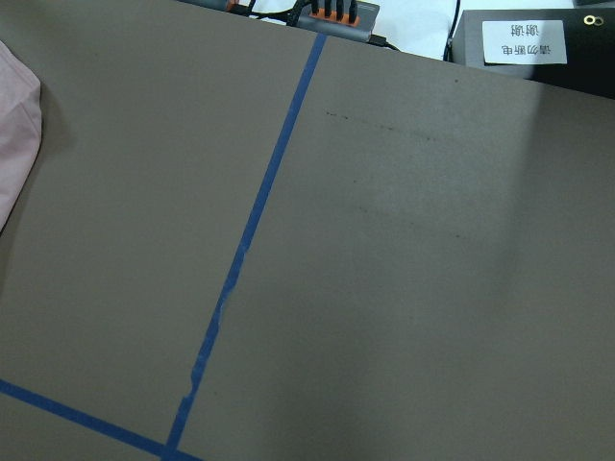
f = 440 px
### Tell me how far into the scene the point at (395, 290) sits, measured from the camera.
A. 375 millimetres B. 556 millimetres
A

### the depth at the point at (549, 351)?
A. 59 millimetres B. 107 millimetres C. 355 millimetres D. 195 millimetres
C

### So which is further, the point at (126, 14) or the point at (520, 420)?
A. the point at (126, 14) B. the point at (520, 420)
A

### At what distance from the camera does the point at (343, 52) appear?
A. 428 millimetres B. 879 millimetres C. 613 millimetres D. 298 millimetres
A

